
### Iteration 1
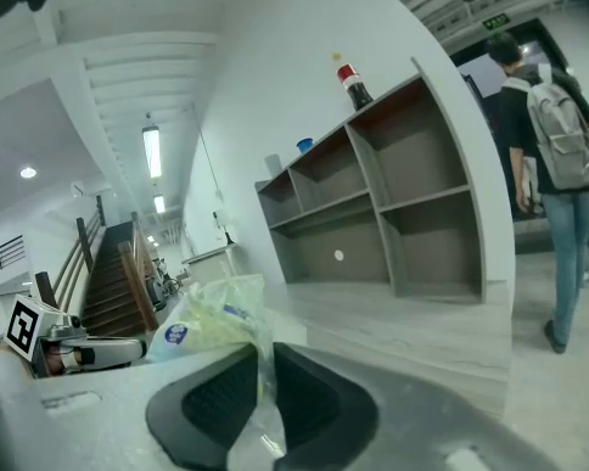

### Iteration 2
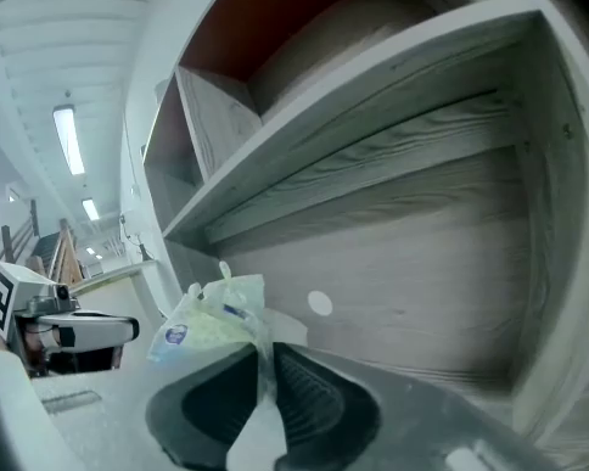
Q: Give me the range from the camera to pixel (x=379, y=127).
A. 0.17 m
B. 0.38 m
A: A
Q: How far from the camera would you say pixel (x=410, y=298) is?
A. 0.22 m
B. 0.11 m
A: A
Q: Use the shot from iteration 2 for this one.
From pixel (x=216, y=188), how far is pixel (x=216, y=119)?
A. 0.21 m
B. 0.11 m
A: B
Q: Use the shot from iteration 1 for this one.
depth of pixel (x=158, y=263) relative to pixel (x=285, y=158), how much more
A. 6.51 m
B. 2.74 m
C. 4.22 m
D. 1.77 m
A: B
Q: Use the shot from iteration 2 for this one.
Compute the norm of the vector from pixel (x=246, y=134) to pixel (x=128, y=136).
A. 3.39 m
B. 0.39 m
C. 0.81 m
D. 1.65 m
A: D
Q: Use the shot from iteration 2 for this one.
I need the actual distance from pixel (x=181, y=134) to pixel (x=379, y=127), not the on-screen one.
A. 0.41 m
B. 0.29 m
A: A
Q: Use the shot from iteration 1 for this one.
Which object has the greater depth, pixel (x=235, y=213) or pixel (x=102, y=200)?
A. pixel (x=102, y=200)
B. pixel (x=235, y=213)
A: A
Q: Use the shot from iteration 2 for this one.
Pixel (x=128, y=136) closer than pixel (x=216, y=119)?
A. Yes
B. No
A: B
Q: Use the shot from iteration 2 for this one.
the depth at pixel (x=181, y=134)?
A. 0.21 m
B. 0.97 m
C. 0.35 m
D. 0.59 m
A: C
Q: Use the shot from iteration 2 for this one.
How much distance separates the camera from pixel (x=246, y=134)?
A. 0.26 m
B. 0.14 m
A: A
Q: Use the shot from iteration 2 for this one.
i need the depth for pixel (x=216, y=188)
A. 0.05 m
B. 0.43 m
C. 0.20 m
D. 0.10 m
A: C
